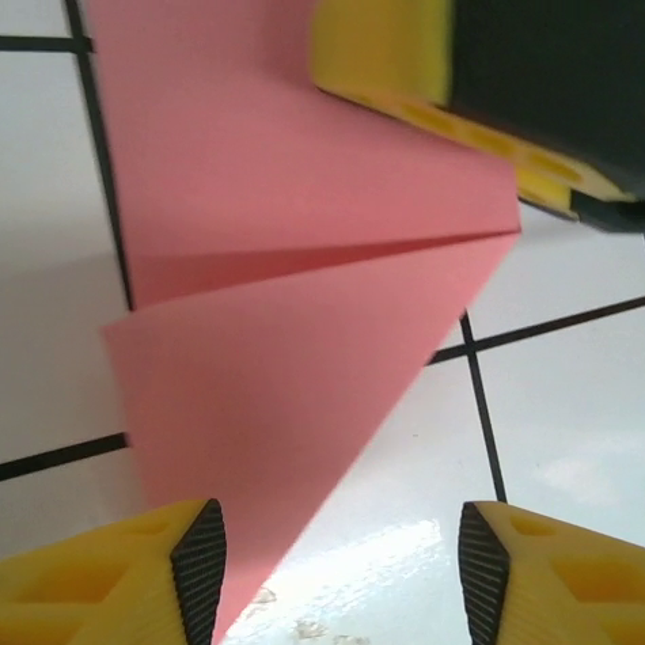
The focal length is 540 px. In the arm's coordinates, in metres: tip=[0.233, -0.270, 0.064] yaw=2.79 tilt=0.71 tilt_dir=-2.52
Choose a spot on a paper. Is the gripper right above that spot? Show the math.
Paper: at (260, 413)
Where the gripper would land: (261, 483)
Offset right in the image: about -0.002 m
Offset up in the image: about 0.017 m
Image right, in the arm's axes = (cos(yaw), sin(yaw)) = (cos(2.79), sin(2.79)) = (-0.939, 0.344)
Image up, in the arm's axes = (-sin(yaw), cos(yaw)) = (-0.344, -0.939)
Move = offset right * image right + offset up * image up = -0.002 * (-0.939, 0.344) + 0.017 * (-0.344, -0.939) = (-0.004, -0.017) m
Target = tip + move = (0.233, -0.270) + (-0.004, -0.017) = (0.229, -0.287) m
Length of the move = sqrt((-0.004)^2 + (-0.017)^2) = 0.017 m
Lined up (within 0.02 m)? 0.017 < 0.02, so yes
